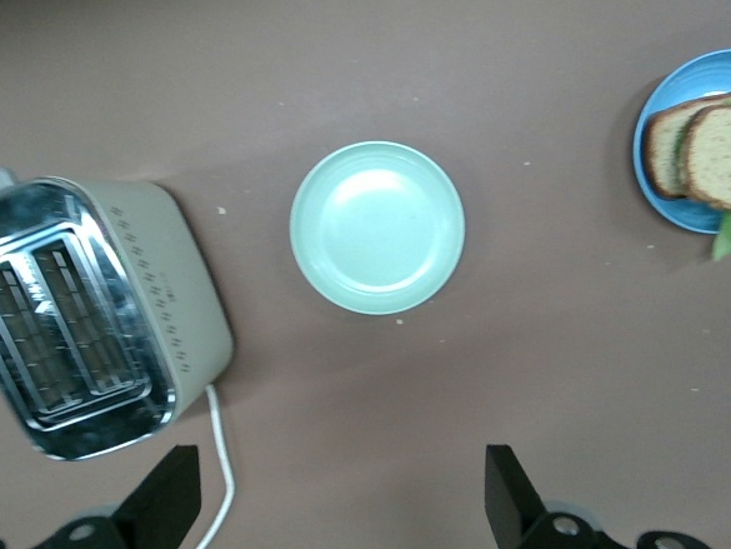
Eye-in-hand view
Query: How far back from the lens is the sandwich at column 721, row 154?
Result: The sandwich at column 721, row 154 appears at a camera distance of 486 mm.
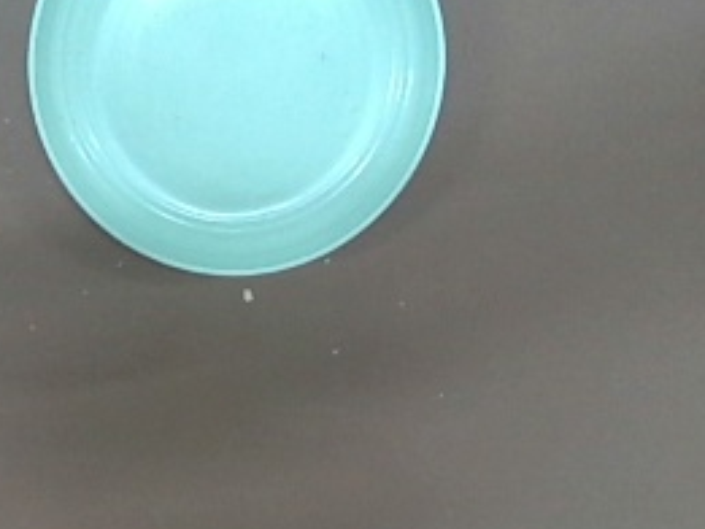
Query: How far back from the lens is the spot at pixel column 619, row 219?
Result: The spot at pixel column 619, row 219 appears at a camera distance of 588 mm.
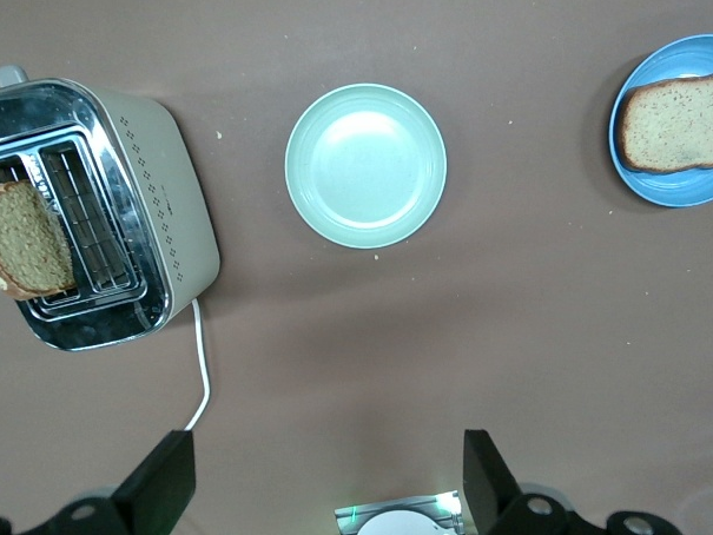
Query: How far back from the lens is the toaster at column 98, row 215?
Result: The toaster at column 98, row 215 appears at a camera distance of 456 mm.
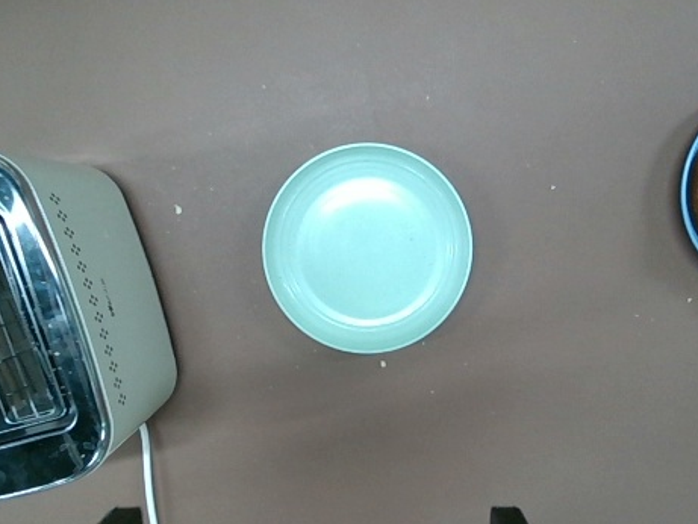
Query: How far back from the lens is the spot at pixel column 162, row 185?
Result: The spot at pixel column 162, row 185 appears at a camera distance of 581 mm.
